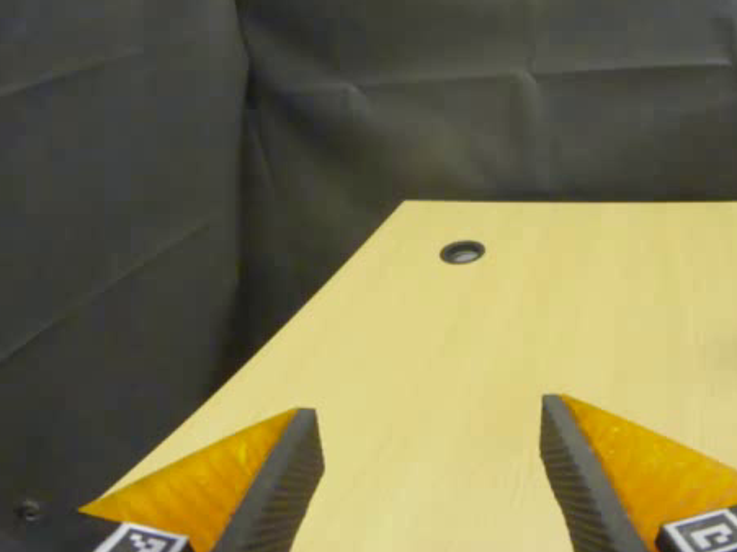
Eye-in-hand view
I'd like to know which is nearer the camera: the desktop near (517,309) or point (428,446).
Point (428,446), it seems.
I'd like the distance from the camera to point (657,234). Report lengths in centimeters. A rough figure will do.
Estimated at 62 cm.
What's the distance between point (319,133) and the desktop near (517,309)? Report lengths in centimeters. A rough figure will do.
Somewhere around 64 cm.
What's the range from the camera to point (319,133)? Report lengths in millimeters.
About 1008 mm.
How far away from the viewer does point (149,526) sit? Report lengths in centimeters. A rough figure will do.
The depth is 9 cm.
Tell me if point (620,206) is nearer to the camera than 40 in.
Yes.
